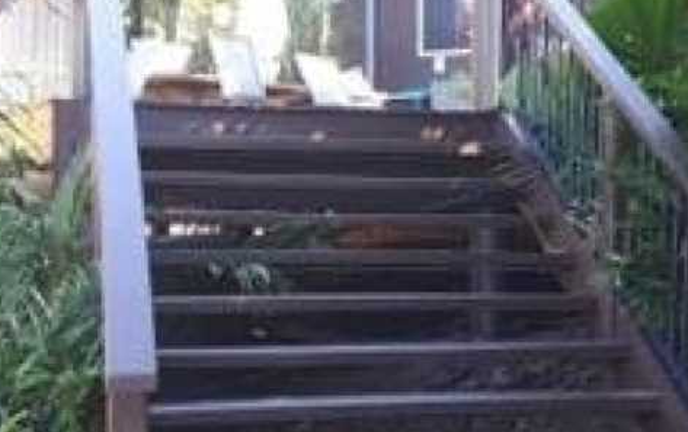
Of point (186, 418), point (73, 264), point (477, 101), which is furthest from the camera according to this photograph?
point (477, 101)

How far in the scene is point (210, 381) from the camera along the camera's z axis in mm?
5710

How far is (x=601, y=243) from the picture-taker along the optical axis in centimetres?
600

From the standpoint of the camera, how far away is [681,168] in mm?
5249

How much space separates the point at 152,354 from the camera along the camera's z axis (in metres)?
4.16

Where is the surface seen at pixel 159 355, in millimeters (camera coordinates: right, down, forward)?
(-620, 469, 5245)

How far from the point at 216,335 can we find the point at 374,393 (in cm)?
73

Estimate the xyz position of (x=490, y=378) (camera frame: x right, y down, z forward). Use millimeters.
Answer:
(569, 631, 5979)

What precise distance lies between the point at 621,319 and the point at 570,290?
1.66ft

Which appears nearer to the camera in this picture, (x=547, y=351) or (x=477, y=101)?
(x=547, y=351)

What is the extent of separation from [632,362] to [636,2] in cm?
159

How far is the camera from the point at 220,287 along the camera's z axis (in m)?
6.22

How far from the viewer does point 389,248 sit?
670 centimetres

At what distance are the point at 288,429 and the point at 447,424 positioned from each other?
0.58 metres

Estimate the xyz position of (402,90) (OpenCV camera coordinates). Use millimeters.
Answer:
(634, -1364, 16850)

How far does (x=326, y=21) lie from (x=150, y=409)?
12.6 m

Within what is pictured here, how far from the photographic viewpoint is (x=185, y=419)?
16.6 ft

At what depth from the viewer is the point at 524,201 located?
687cm

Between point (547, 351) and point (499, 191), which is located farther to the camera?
point (499, 191)

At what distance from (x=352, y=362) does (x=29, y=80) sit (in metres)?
3.88

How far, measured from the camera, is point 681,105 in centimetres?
576

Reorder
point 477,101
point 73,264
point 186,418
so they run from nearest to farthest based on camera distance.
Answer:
point 186,418 → point 73,264 → point 477,101
